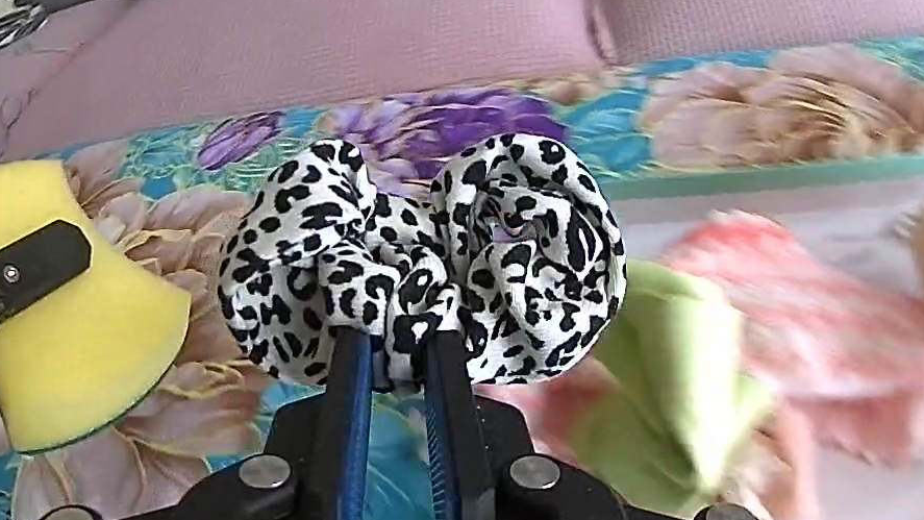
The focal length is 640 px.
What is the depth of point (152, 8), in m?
0.860
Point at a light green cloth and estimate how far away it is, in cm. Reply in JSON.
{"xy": [680, 382], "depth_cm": 16.8}
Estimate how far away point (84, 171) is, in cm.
55.2
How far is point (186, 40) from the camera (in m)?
0.713
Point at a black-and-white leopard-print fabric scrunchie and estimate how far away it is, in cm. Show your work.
Pixel: (420, 268)
Endpoints: (218, 266), (625, 254)
Size in pixels = √((625 - 218)² + (266 - 254)²) = 407 px
Physical size ≈ 8.7 cm
Distance from the camera = focal length × physical size / size in pixels = 640 × 8.7 / 407 = 13.7 cm
